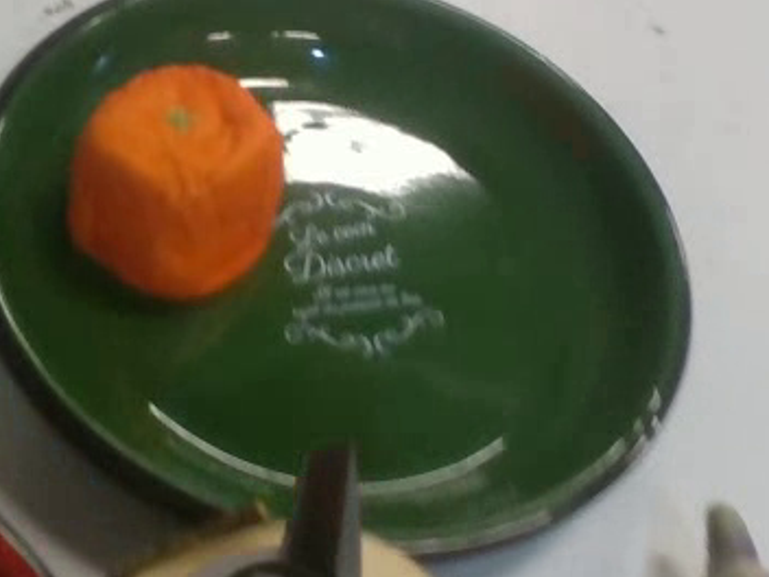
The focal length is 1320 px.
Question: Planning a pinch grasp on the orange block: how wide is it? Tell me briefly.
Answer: Close to 0.063 meters.

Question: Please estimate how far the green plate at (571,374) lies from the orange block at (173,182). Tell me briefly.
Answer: approx 0.144 meters

